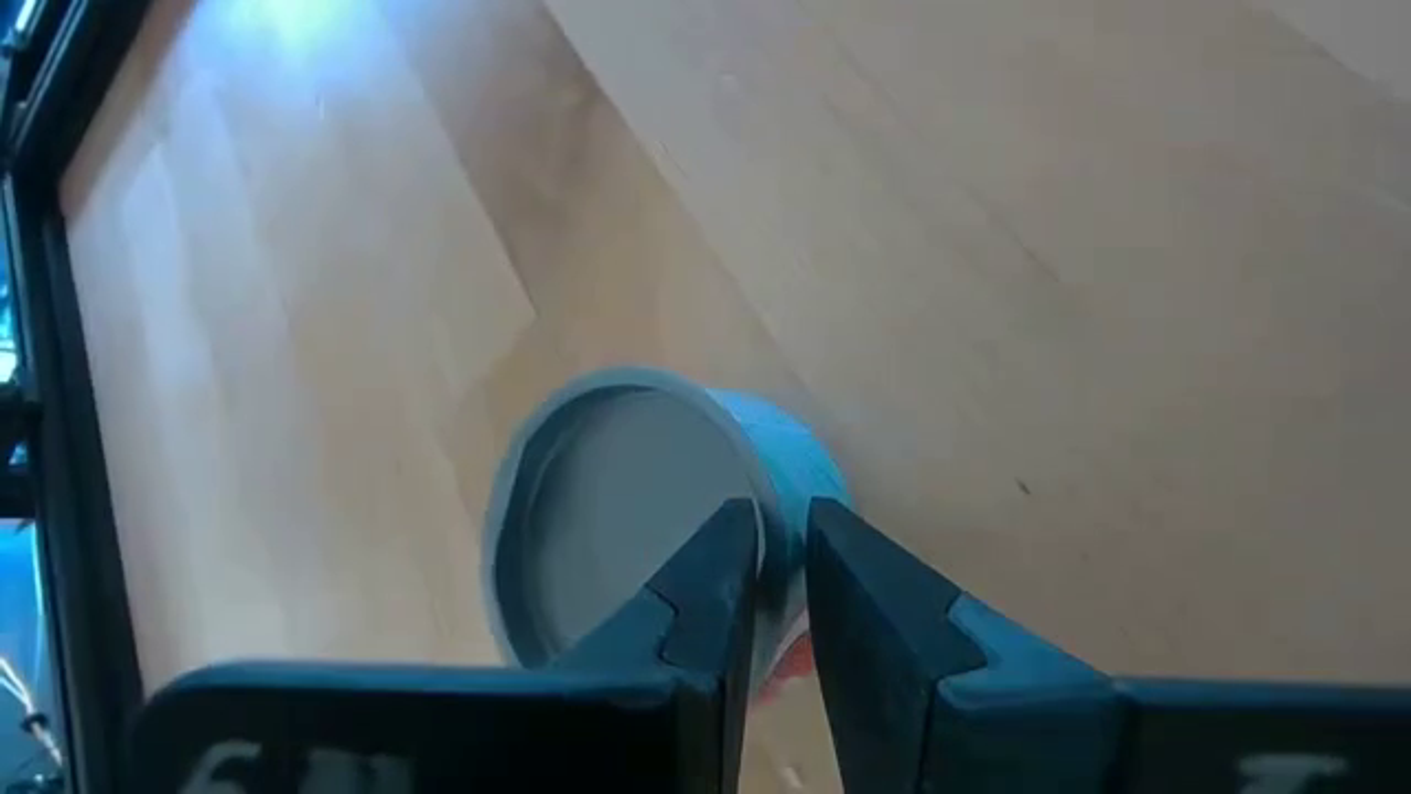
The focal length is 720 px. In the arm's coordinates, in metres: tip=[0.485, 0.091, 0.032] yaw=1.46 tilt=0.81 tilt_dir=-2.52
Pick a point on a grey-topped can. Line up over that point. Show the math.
Grey-topped can: pixel (629, 519)
Where the gripper would land: (855, 534)
Offset right in the picture ≈ -0.027 m
Offset up in the picture ≈ 0.002 m
Picture right, in the arm's axes = (cos(yaw), sin(yaw)) = (cos(1.46), sin(1.46)) = (0.111, 0.994)
Picture up, in the arm's axes = (-sin(yaw), cos(yaw)) = (-0.994, 0.111)
Move = offset right · picture right + offset up · picture up = -0.027 · (0.111, 0.994) + 0.002 · (-0.994, 0.111) = (-0.005, -0.027) m
New position = tip + move = (0.485, 0.091) + (-0.005, -0.027) = (0.480, 0.064) m
Distance to move = √((-0.005)² + (-0.027)²) = 0.027 m
Lined up to begin with (within 0.02 m)? 0.027 ≥ 0.02, so no
